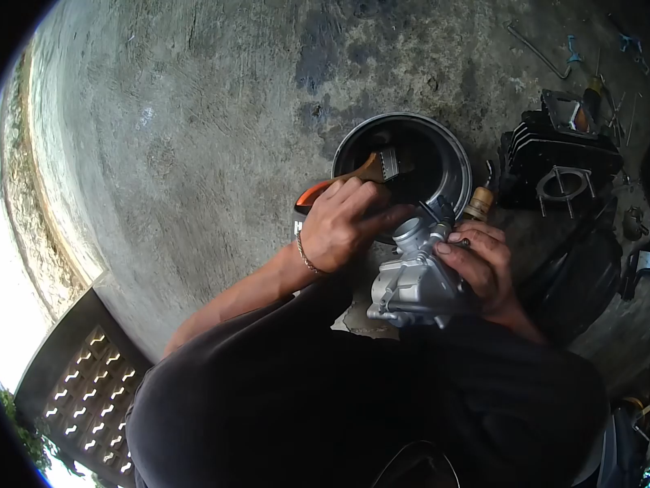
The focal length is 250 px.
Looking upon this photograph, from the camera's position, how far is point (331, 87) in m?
0.334

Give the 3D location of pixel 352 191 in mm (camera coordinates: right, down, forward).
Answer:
(26, -51, 236)

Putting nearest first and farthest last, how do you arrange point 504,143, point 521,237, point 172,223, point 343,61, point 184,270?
point 504,143, point 343,61, point 521,237, point 172,223, point 184,270

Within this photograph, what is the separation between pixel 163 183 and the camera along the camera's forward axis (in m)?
0.503

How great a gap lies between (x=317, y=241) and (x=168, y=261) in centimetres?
60.3

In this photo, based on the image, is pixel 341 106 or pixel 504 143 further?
pixel 341 106

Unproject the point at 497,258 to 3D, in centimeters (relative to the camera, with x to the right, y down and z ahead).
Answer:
(13.0, 1.1, 15.8)

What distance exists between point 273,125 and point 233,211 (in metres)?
0.201

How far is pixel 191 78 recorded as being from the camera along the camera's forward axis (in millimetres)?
360

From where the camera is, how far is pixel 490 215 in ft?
1.207

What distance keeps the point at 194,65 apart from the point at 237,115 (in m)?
0.162

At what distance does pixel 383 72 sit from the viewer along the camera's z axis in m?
0.302

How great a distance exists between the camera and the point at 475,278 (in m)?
0.164

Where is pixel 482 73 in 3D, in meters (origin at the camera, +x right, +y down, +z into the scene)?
(0.228, -0.261, 0.254)

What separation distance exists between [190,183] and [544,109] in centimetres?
63.4

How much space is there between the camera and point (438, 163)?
349 mm

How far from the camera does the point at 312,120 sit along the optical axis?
369mm

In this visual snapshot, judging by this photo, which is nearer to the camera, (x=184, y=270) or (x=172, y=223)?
(x=172, y=223)

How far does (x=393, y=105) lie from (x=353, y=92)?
65mm

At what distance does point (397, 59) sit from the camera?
0.284 meters

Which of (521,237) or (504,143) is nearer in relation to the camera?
(504,143)

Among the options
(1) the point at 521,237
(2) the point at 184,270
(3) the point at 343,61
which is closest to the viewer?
(3) the point at 343,61

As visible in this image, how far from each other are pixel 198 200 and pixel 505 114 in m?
0.612
